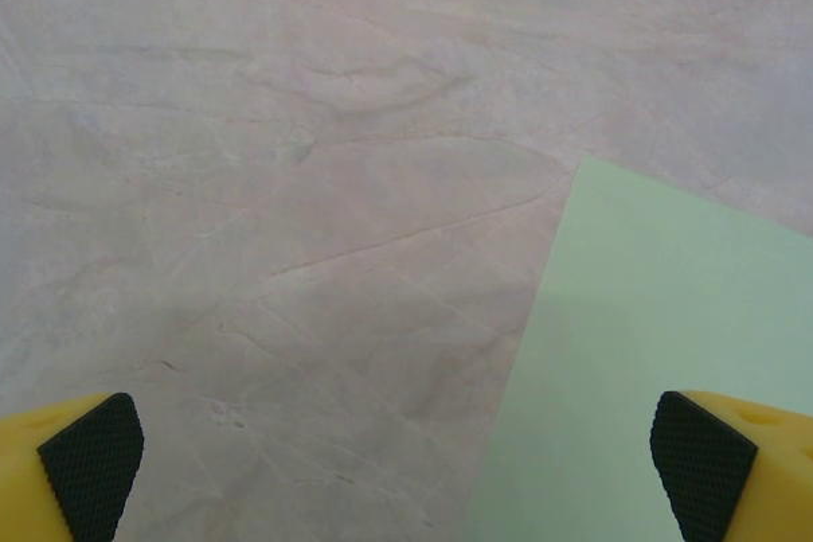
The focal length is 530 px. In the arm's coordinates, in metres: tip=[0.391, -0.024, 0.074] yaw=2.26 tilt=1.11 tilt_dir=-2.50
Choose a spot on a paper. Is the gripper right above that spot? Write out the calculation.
Paper: pixel (671, 292)
Going straight down, the gripper lands at: (374, 486)
Gap right in the picture: about 0.099 m
Gap up in the picture: about 0.059 m
Picture right, in the arm's axes = (cos(yaw), sin(yaw)) = (cos(2.26), sin(2.26)) = (-0.636, 0.772)
Picture up, in the arm's axes = (-sin(yaw), cos(yaw)) = (-0.772, -0.636)
Move = gap right * picture right + gap up * picture up = 0.099 * (-0.636, 0.772) + 0.059 * (-0.772, -0.636) = (-0.109, 0.039) m
Goal = tip + move = (0.391, -0.024) + (-0.109, 0.039) = (0.282, 0.015) m
Distance to move = sqrt((-0.109)^2 + 0.039^2) = 0.116 m
Lined up (within 0.02 m)? 0.116 >= 0.02, so no
